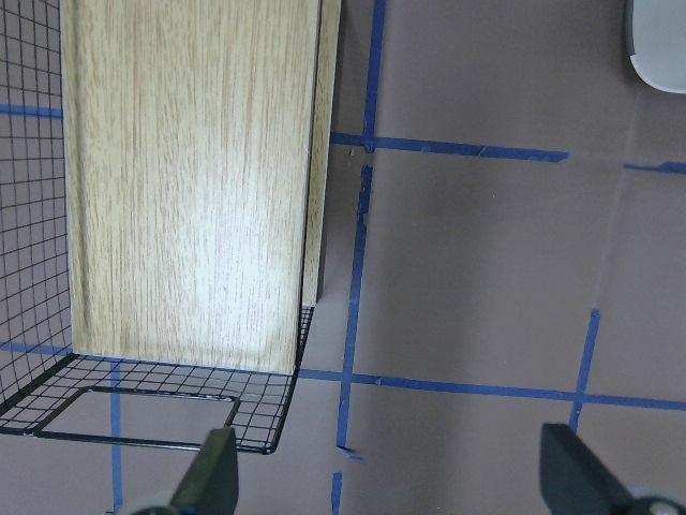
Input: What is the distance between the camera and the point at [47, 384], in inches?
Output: 19.2 in.
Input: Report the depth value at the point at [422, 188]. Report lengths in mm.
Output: 466 mm.
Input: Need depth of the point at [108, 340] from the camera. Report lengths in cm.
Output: 34.8 cm.
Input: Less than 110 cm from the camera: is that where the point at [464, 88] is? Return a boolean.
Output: True
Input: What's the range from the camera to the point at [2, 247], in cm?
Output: 44.8 cm.
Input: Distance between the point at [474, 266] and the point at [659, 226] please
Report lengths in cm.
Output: 17.8 cm.
